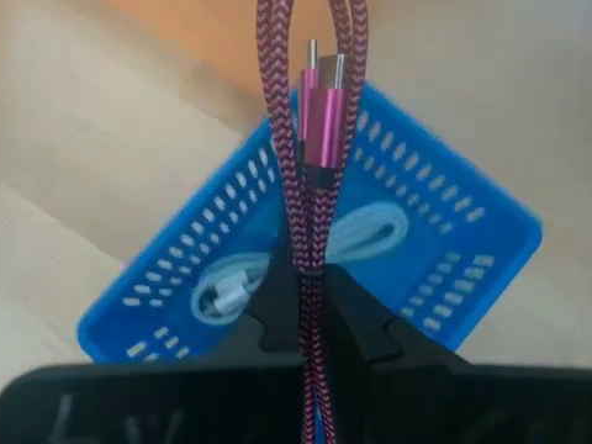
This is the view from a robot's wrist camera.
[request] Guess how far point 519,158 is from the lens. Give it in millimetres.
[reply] 219
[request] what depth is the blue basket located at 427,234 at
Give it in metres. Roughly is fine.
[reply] 0.21
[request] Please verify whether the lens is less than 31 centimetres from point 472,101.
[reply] yes
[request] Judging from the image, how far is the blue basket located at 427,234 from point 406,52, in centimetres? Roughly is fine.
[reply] 10
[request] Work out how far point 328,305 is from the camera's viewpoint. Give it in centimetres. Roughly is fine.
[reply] 8
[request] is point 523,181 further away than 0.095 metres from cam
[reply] yes
